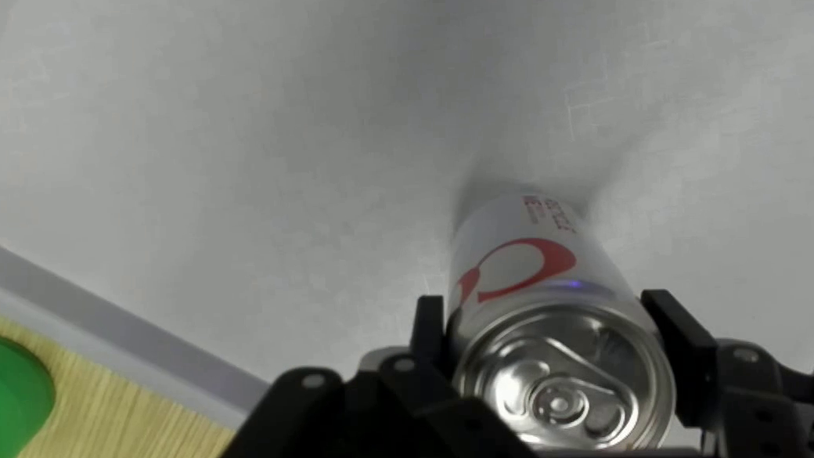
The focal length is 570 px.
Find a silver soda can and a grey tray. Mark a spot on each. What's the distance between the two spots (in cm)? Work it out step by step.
Silver soda can: at (556, 348), depth: about 13.6 cm
Grey tray: at (222, 149), depth: about 23.2 cm
Offset in the image plane: about 13.3 cm
Depth offset = 23.2 - 13.6 = 9.6 cm
Distance = sqrt(offset in the image plane^2 + depth offset^2) = sqrt(13.3^2 + 9.6^2) = 16.4 cm
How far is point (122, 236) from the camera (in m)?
0.24
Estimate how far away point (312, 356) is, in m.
0.26
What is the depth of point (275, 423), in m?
0.10
